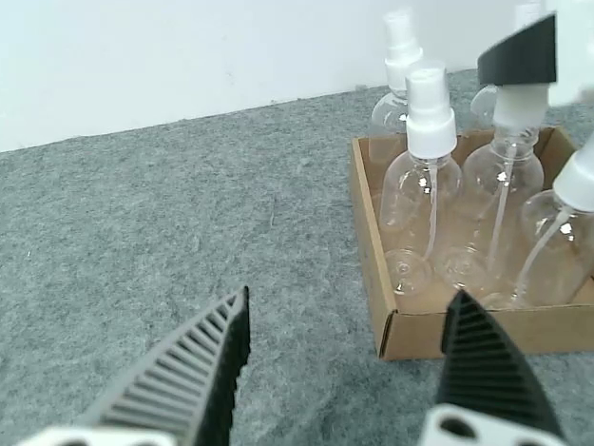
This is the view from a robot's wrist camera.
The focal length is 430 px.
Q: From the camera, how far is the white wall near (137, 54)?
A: Around 50.5 cm.
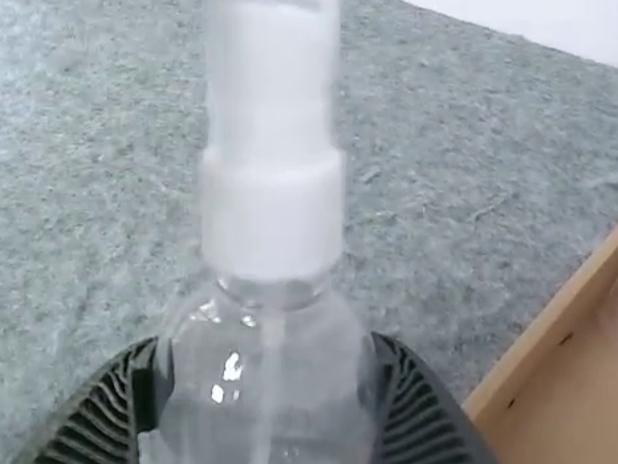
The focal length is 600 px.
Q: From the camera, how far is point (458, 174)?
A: Around 38.6 cm.
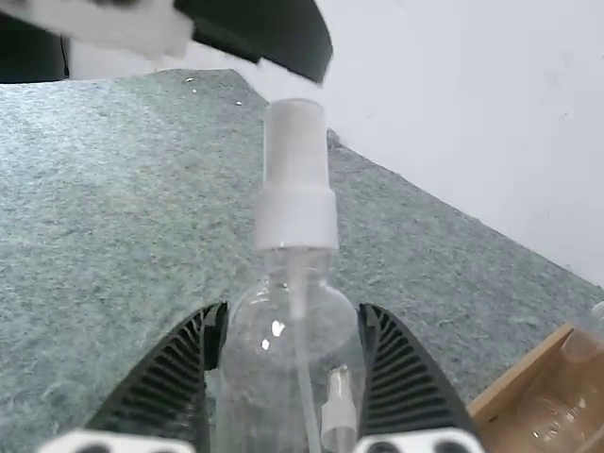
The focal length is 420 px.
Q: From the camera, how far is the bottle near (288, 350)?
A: Around 12.2 cm.
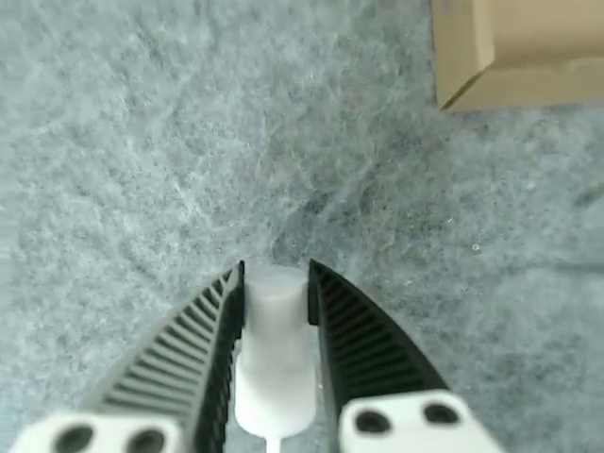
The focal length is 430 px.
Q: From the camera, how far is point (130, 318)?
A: Around 19.0 cm.
